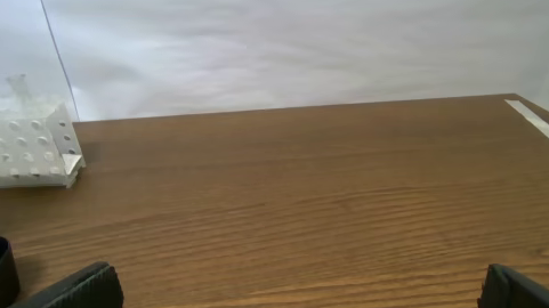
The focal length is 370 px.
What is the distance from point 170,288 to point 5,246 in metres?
0.133

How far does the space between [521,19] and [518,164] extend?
11.96 inches

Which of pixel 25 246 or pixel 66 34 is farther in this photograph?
pixel 66 34

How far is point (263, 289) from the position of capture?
0.309m

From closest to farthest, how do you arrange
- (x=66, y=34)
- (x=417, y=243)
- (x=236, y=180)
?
(x=417, y=243) < (x=236, y=180) < (x=66, y=34)

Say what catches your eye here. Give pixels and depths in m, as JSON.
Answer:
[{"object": "white rack", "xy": [5, 151], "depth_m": 0.426}, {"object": "wooden table", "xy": [336, 225], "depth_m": 0.377}]

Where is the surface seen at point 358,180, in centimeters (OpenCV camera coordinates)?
(10.3, 3.3, 44.7)

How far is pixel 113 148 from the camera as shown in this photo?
528 millimetres

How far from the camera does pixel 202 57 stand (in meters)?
0.584

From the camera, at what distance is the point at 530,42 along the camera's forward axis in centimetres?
64.4

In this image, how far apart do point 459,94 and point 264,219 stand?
19.46 inches

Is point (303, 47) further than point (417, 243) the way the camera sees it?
Yes

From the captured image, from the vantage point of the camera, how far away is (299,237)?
362 mm

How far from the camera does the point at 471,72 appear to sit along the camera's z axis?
2.164ft

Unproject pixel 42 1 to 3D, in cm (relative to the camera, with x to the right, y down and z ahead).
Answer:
(-30.4, -20.1, 52.1)

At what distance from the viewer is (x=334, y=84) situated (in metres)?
0.636

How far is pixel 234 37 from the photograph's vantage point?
1.885ft

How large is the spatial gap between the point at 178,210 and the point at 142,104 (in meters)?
0.267
